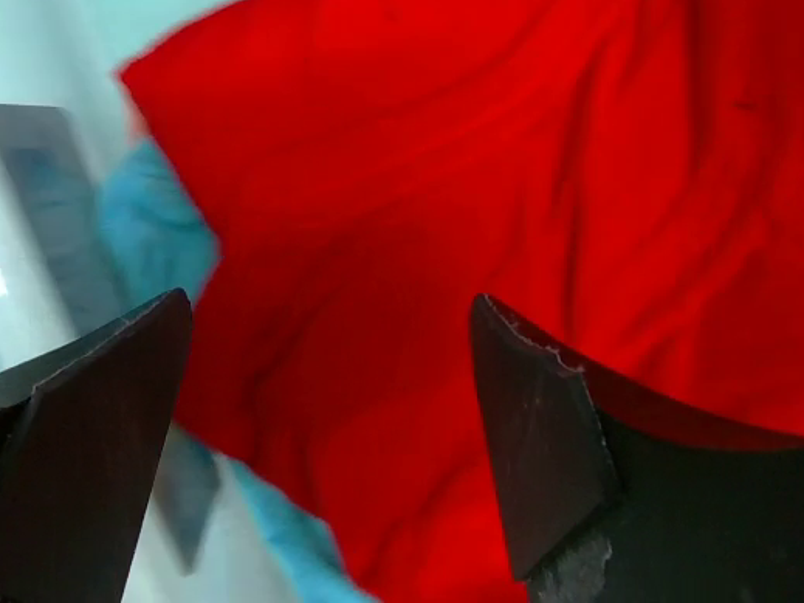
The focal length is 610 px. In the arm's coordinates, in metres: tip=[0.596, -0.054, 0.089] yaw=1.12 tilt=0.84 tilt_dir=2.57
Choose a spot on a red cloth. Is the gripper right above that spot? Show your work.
Red cloth: pixel (555, 92)
Spot straight below the gripper: (316, 287)
Error right in the image: about 0.075 m
Error up in the image: about 0.062 m
Image right, in the arm's axes = (cos(yaw), sin(yaw)) = (cos(1.12), sin(1.12)) = (0.436, 0.900)
Image up, in the arm's axes = (-sin(yaw), cos(yaw)) = (-0.900, 0.436)
Move = error right * image right + error up * image up = 0.075 * (0.436, 0.900) + 0.062 * (-0.900, 0.436) = (-0.023, 0.095) m
New position = tip + move = (0.596, -0.054) + (-0.023, 0.095) = (0.573, 0.041) m
Distance to move = sqrt((-0.023)^2 + 0.095^2) = 0.098 m
Lined up (within 0.02 m)? 0.098 >= 0.02, so no
